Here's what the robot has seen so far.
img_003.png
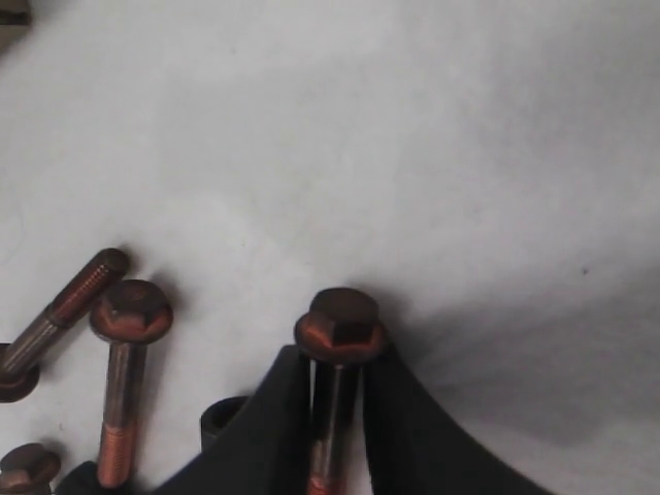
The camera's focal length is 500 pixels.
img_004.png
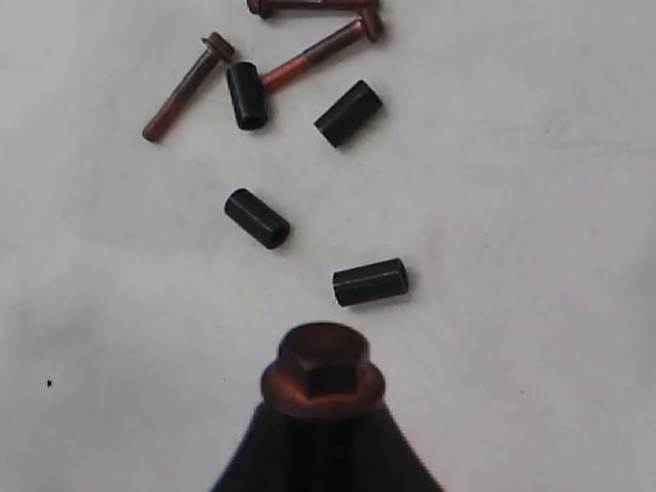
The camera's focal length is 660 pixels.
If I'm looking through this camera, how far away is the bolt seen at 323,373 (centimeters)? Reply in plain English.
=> Maybe 9.4 centimetres.
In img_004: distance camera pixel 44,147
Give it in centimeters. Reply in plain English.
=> 41.8 centimetres.
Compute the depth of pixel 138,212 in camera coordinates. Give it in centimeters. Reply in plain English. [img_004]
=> Somewhere near 38.6 centimetres.
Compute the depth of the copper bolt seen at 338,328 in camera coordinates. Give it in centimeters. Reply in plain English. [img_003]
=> I'd say 10.0 centimetres.
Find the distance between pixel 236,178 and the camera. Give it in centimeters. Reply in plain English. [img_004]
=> It's 36.9 centimetres away.
